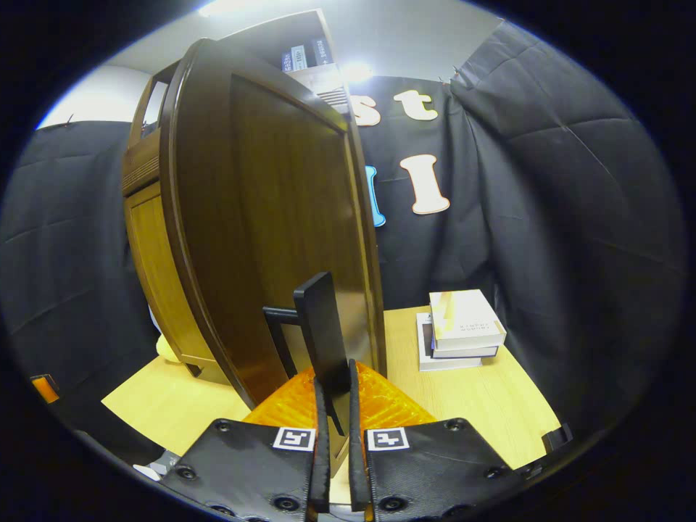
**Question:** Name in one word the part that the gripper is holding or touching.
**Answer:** Handle

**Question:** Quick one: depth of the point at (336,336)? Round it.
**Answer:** About 12cm from the camera.

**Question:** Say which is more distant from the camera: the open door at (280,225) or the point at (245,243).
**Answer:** The open door at (280,225) lies farther out.

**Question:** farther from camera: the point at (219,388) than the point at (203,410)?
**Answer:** Yes

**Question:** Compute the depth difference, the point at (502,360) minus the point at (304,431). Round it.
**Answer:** I'd say 38cm.

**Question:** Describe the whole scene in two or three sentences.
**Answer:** A gripper with black and orange parts reaches toward a dark brown wooden cabinet whose door stands open. The cabinet sits on a light wooden table, with a stack of books or boxes to its right. Black curtains hang behind it, with colourful letter shapes on them.

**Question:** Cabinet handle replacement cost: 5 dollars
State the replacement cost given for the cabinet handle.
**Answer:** 5 dollars

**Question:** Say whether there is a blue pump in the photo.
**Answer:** No, there isn't.

